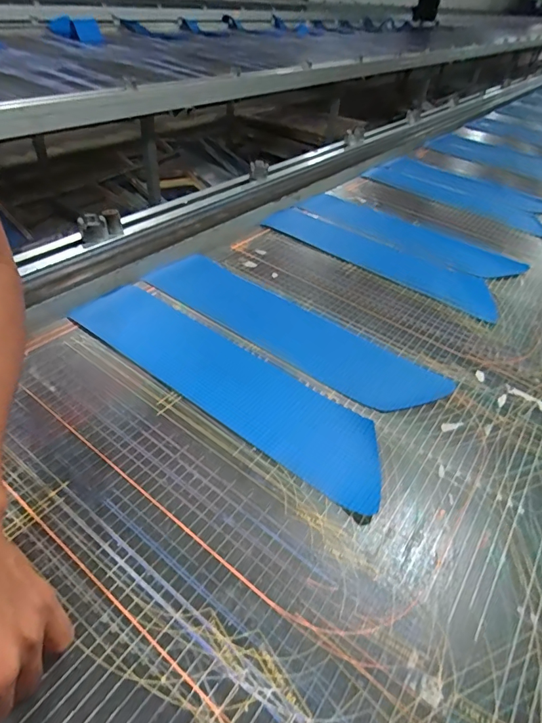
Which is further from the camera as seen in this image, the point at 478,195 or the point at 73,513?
the point at 478,195

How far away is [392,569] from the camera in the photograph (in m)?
0.329

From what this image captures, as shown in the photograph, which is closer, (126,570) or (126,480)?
(126,570)

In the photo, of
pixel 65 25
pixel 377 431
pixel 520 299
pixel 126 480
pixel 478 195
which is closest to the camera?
pixel 126 480

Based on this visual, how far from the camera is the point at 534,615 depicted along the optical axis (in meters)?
0.312

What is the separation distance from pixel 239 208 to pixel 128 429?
50.8 centimetres

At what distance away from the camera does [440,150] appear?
3.987 feet

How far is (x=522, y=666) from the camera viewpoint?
0.939 feet

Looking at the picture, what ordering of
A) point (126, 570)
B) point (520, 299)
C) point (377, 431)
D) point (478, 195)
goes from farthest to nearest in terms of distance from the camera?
point (478, 195)
point (520, 299)
point (377, 431)
point (126, 570)

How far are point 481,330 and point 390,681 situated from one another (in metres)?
0.449

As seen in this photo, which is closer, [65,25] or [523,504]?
[523,504]

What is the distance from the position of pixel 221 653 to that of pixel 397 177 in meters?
1.014

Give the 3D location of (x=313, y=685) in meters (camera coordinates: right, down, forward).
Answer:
(0.028, 0.212, 0.267)

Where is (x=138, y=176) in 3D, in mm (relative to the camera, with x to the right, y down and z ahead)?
(-611, -844, 1938)

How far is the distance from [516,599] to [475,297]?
432 mm

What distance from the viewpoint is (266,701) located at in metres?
0.259

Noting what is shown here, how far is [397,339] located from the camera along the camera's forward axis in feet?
1.790

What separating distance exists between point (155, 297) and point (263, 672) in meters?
0.434

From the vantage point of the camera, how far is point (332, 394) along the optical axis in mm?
463

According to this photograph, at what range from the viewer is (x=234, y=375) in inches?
19.08

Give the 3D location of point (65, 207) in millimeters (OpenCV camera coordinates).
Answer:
(-951, -711, 1944)

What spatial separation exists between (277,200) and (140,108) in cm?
66.7

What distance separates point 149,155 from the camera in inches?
60.39
